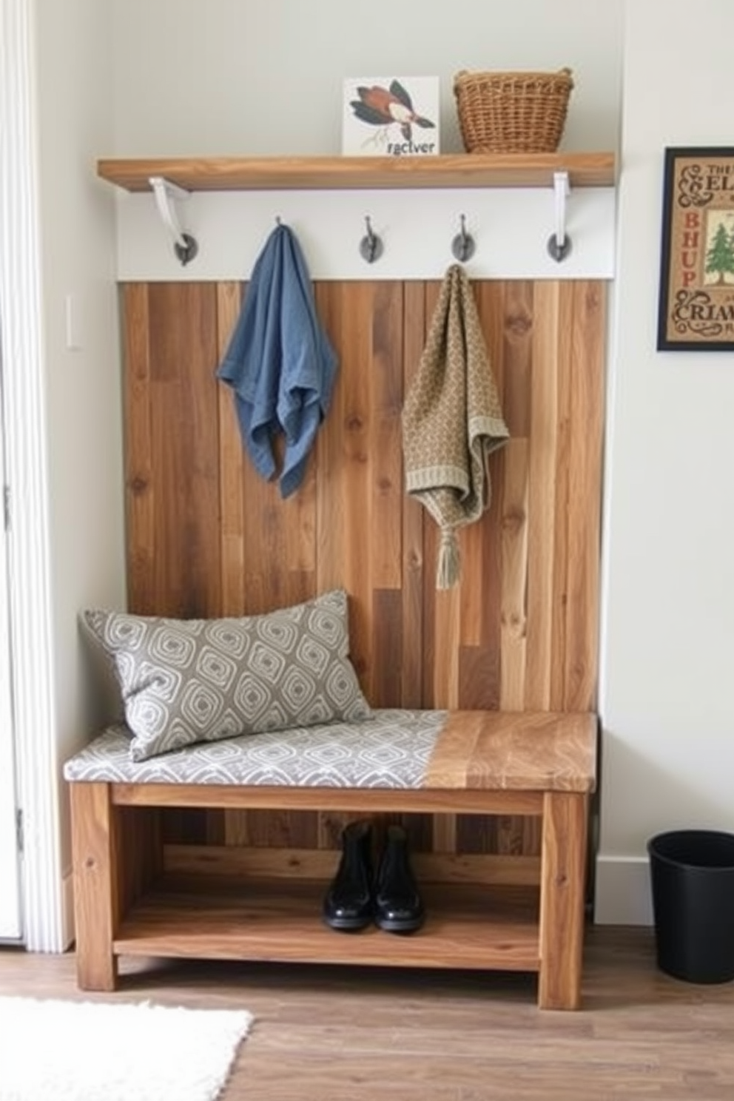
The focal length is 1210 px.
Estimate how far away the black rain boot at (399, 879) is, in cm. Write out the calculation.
Edge pixels: (398, 825), (398, 934)
Physical size ≈ 24.3 cm
Apparent size = 934 - 825 = 109 px
Depth = focal length * physical size / apparent size = 1210 * 24.3 / 109 = 269.8 cm
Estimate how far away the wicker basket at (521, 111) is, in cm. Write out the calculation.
Edge pixels: (453, 93), (572, 93)
Physical size ≈ 26.1 cm
Apparent size = 572 - 453 = 119 px
Depth = focal length * physical size / apparent size = 1210 * 26.1 / 119 = 265.4 cm
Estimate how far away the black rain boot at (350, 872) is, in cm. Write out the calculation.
Edge pixels: (349, 823), (349, 932)
Physical size ≈ 24.7 cm
Apparent size = 932 - 823 = 109 px
Depth = focal length * physical size / apparent size = 1210 * 24.7 / 109 = 274.2 cm
